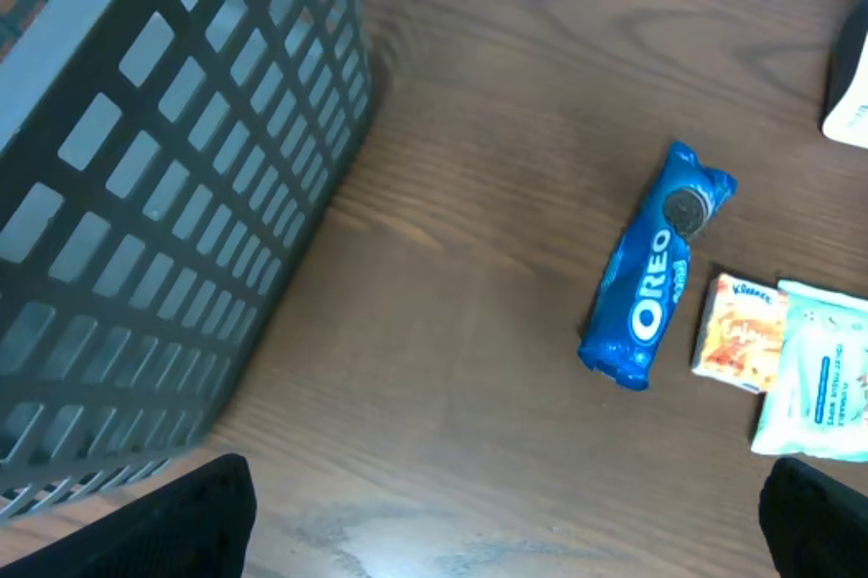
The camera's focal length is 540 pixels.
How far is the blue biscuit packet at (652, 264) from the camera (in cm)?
39.8
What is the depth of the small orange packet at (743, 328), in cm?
37.6
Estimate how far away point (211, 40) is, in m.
0.22
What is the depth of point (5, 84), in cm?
15.2
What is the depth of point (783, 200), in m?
0.43
